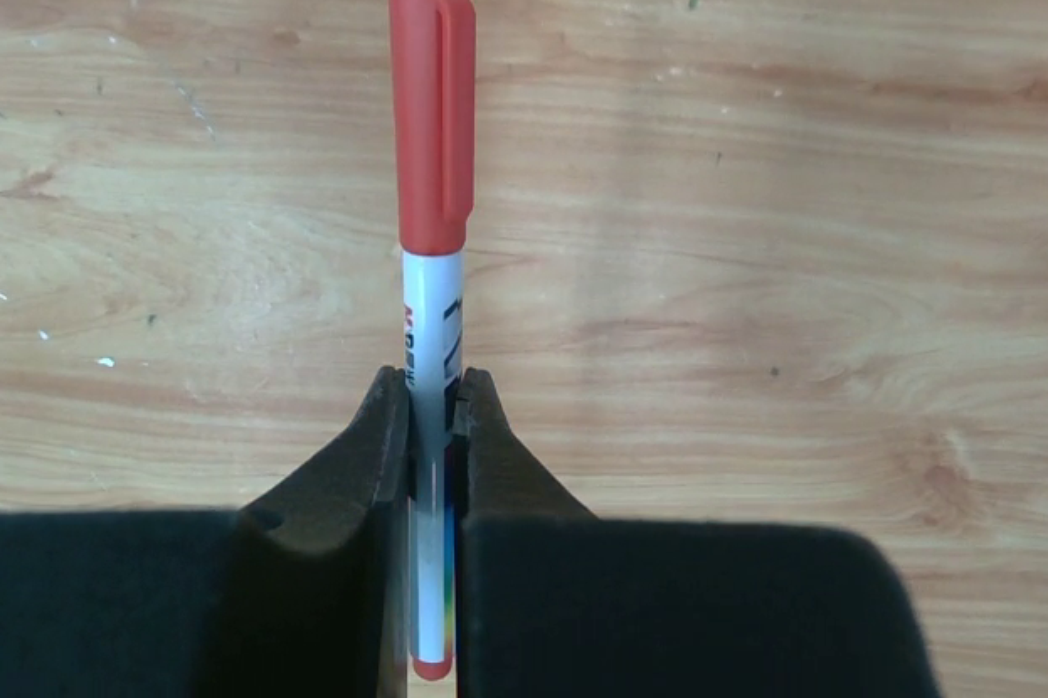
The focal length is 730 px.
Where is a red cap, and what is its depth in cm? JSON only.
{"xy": [431, 9], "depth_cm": 10.2}
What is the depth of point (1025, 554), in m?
0.275
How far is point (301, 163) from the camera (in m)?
0.262
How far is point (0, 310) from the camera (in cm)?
27.6
